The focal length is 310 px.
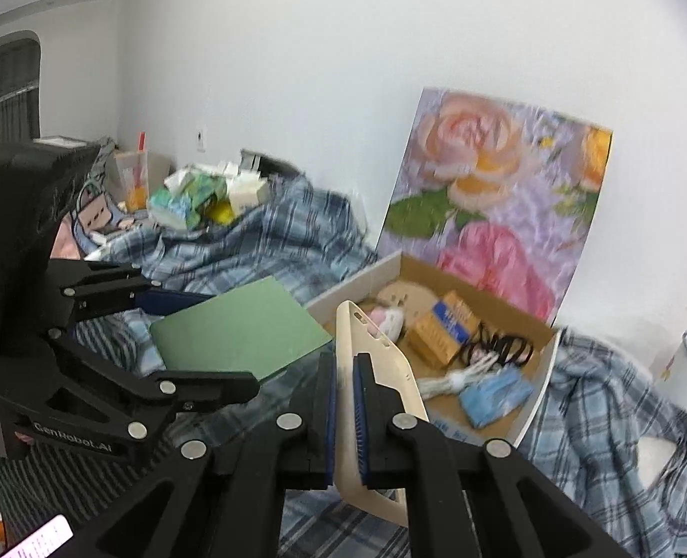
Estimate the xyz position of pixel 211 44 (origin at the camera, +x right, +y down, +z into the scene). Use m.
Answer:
(-0.438, -0.792, 0.735)

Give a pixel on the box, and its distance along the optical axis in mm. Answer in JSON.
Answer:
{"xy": [539, 378], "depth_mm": 253}

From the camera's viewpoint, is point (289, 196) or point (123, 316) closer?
point (123, 316)

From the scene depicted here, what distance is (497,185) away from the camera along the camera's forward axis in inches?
14.16

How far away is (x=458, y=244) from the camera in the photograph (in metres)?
0.406

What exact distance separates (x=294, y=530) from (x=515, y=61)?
0.597 metres

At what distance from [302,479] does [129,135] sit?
8.046 ft

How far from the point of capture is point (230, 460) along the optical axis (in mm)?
62

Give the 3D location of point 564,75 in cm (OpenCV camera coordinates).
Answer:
(31.7, -29.0, 27.7)

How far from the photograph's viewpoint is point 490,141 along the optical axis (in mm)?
357

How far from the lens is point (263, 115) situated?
2.313ft

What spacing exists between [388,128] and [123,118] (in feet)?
7.633

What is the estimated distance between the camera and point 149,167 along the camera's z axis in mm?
1139

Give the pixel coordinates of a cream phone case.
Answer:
(378, 361)

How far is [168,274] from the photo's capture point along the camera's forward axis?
15.03 inches

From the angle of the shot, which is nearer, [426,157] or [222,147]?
[426,157]

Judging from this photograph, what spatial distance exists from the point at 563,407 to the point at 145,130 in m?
2.051

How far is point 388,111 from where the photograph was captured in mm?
492

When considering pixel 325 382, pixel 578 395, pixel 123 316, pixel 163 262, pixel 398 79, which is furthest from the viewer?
pixel 398 79
